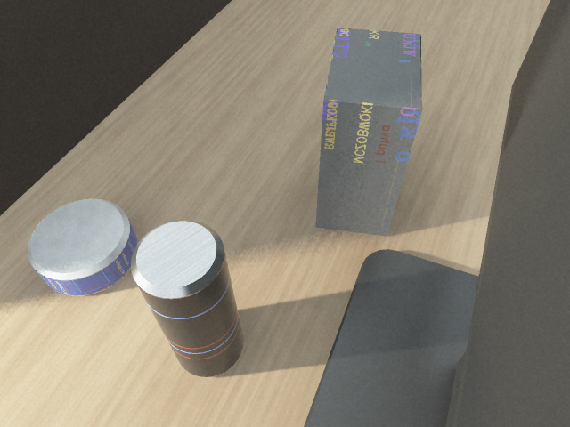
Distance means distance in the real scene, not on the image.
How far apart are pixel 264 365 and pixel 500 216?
7.95 inches

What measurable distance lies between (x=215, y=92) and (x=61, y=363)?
1.144 feet

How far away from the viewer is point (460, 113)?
1.748 ft

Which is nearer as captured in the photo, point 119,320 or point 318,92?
point 119,320

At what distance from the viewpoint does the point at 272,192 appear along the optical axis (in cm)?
46.2

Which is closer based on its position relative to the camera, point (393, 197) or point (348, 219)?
point (393, 197)

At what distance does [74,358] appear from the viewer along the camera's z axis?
36.0 cm

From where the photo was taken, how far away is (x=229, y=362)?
0.34 meters

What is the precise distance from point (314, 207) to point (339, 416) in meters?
0.20

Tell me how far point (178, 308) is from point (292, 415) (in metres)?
0.14

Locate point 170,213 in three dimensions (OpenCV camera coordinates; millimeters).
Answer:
(-112, 0, 448)

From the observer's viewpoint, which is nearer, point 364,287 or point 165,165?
point 364,287

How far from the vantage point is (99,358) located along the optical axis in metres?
0.36

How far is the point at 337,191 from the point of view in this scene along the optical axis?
1.276ft

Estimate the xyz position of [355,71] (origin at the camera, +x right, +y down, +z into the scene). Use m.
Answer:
(0.052, -0.104, 0.336)

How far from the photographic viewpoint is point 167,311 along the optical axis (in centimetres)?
26.0

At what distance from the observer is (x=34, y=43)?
1.975ft
